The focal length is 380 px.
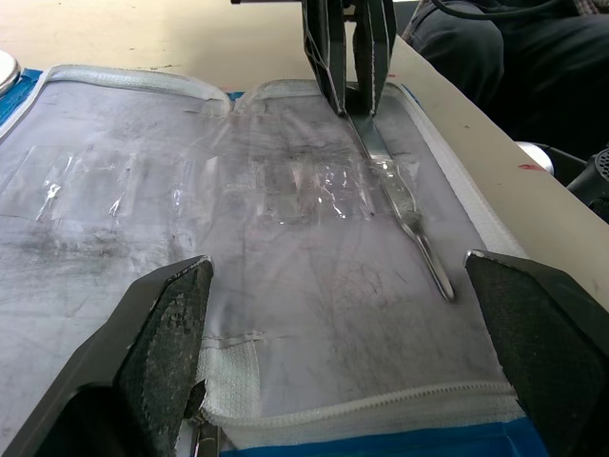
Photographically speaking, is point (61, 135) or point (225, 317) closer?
point (225, 317)

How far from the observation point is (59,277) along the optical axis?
96 millimetres

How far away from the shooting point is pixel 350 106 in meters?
0.162

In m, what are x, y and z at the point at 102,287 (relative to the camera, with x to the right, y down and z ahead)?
(-0.052, 0.015, 0.095)

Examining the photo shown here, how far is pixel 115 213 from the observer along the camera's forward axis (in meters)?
0.112

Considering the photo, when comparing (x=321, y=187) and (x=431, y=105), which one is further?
(x=431, y=105)

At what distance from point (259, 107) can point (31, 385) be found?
0.127m

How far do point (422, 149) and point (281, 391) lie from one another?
0.103 m

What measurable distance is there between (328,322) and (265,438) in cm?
2.9

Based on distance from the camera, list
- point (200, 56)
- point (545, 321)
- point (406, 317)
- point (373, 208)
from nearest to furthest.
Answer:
1. point (545, 321)
2. point (406, 317)
3. point (373, 208)
4. point (200, 56)

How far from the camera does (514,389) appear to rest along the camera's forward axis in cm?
7.7

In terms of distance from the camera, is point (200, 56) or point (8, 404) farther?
point (200, 56)

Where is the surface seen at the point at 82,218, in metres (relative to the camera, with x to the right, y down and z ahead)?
(-0.067, -0.002, 0.110)

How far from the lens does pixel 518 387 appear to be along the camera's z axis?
76 millimetres

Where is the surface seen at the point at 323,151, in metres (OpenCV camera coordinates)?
(0.006, -0.028, 0.139)

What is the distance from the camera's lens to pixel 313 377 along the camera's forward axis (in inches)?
3.17

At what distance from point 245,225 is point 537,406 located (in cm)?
8.2

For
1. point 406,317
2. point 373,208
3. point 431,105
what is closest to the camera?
point 406,317

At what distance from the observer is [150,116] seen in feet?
0.502

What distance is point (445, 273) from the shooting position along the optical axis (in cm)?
10.1

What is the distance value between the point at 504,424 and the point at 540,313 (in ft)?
0.084

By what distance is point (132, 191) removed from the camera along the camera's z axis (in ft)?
0.393

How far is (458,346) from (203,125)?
0.401 ft
